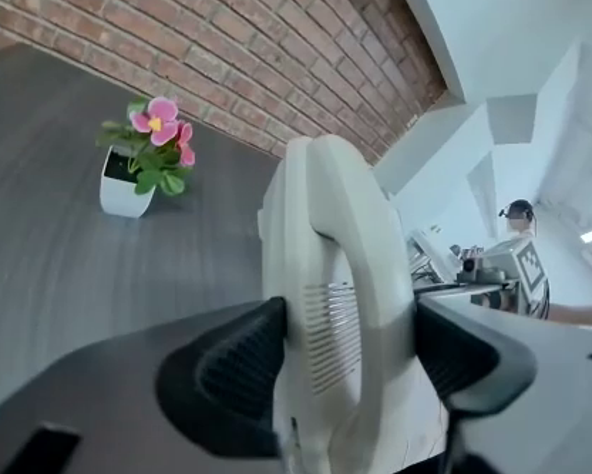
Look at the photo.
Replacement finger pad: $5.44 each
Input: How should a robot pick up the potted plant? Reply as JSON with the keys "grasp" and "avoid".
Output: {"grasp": "the sides of the white pot, keeping it upright", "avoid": "squeezing the petals and leaves"}
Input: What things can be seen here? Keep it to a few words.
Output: Gripper fingers, white handled object, potted pink flowers, dark table, brick wall
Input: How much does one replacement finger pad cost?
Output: One replacement finger pad costs $5.44.
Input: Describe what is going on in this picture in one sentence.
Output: A black two-fingered gripper is at a white object with a loop-shaped handle above a dark tabletop, with a small potted flower and a brick wall beyond it.
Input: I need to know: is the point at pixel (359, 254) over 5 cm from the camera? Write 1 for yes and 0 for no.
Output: 1
